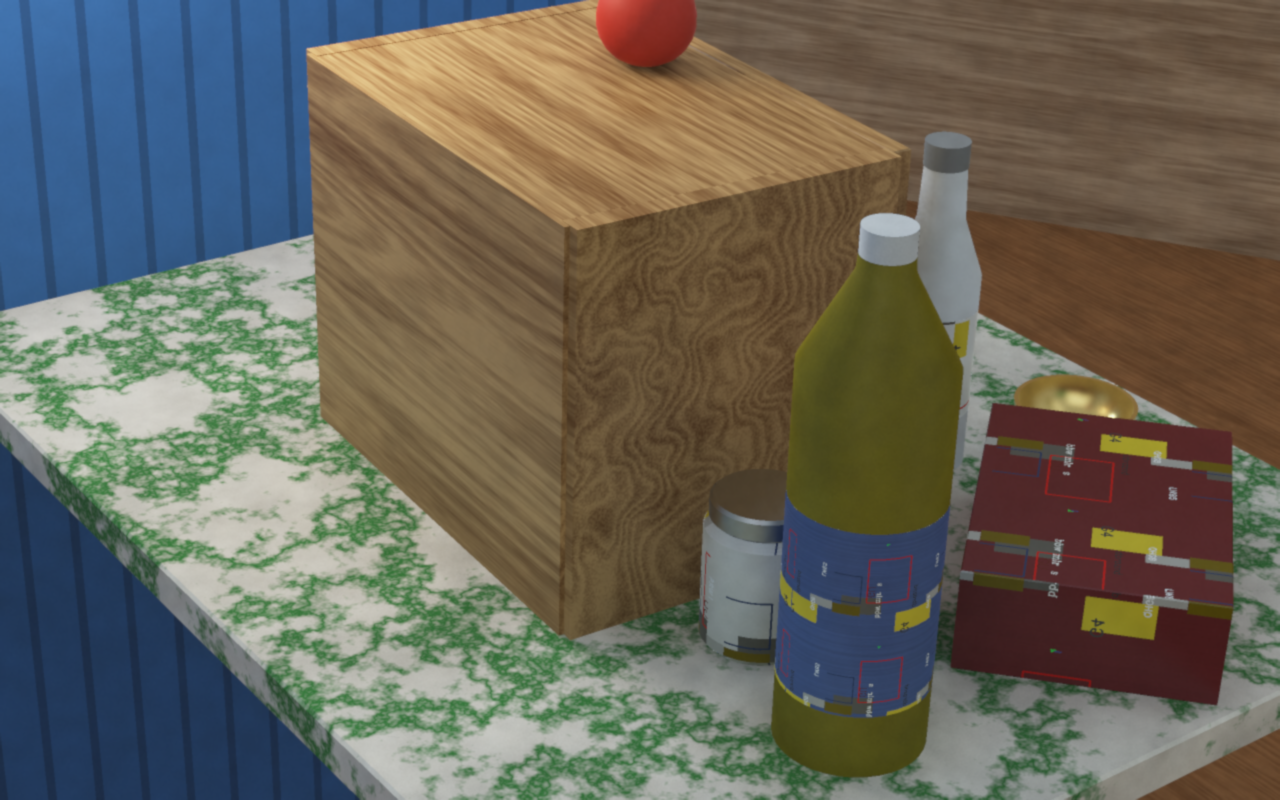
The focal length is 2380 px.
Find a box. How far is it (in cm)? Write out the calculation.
Position in the image: (1099, 555)
Edge pixels: (968, 532), (1232, 569)
Size in the image = sqrt((1232 - 968)^2 + (569 - 532)^2) = 267 px
True size ≈ 15.3 cm
Depth = focal length * true size / size in the image = 2380 * 15.3 / 267 = 136.4 cm
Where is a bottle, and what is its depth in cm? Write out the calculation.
Position in the image: (866, 516)
Edge pixels: (786, 489), (950, 501)
Size in the image = sqrt((950 - 786)^2 + (501 - 489)^2) = 164 px
True size ≈ 8.7 cm
Depth = focal length * true size / size in the image = 2380 * 8.7 / 164 = 126.3 cm
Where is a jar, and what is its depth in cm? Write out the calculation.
Position in the image: (743, 565)
Edge pixels: (734, 661), (747, 470)
Size in the image = sqrt((747 - 734)^2 + (661 - 470)^2) = 191 px
True size ≈ 11.2 cm
Depth = focal length * true size / size in the image = 2380 * 11.2 / 191 = 139.6 cm
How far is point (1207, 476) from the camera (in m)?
1.483
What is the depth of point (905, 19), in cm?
389.1
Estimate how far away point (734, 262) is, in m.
1.371
